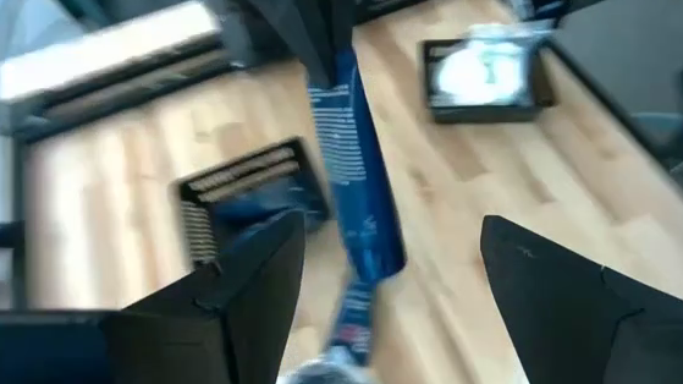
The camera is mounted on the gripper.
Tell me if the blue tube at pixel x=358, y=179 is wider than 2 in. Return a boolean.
False

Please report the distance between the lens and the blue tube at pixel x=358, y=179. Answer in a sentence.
I'd say 7 in.

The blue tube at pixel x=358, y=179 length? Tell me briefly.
Approximately 4 in.

